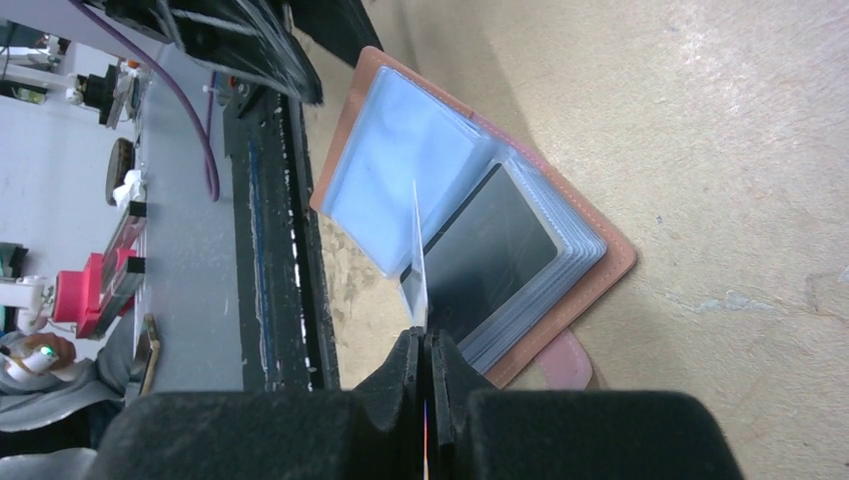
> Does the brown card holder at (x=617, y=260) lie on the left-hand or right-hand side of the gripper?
Right
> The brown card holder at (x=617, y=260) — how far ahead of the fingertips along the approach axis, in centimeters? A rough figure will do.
3 centimeters
